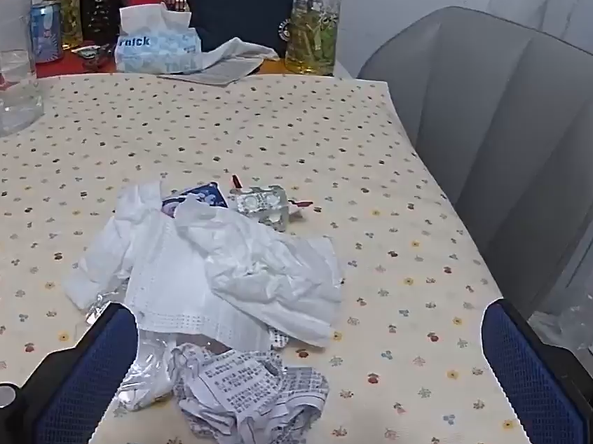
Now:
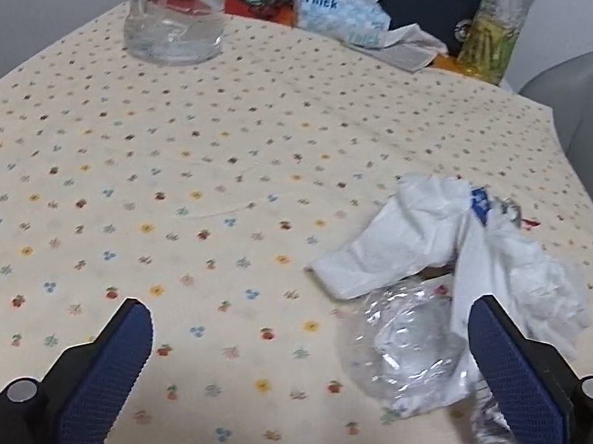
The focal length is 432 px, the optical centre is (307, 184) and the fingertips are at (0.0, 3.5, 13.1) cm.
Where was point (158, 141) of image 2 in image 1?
out of view
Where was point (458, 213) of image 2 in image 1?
[151, 213]
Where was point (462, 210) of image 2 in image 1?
[154, 210]
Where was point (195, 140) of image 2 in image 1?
[2, 199]
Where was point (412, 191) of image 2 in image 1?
[123, 204]
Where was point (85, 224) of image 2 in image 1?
out of view
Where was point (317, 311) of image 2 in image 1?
[70, 325]
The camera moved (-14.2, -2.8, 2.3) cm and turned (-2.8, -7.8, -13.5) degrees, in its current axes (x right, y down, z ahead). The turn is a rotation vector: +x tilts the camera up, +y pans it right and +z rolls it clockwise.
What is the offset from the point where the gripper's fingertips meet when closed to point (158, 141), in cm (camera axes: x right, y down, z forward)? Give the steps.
Same point in image 1: out of view, so can't triangulate
Depth by eye ≈ 33.6 cm
Right of the camera ≈ -12.1 cm
Down from the camera ≈ -3.6 cm
From the fingertips = (right, down, depth) − fingertips = (-12.1, -3.6, 33.6) − (0.0, 3.5, 13.1) = (-12.1, -7.1, 20.5) cm
If I closed now, would that point be between the fingertips? no
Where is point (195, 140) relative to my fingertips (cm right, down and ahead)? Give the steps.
Same point in image 1: (2, 199)
Lens distortion: too large to triangulate
Depth by eye ≈ 34.6 cm
Right of the camera ≈ -9.2 cm
Down from the camera ≈ -3.7 cm
From the fingertips = (right, down, depth) − fingertips = (-9.2, -3.7, 34.6) − (0.0, 3.5, 13.1) = (-9.2, -7.2, 21.5) cm
If I closed now, would that point be between the fingertips? no
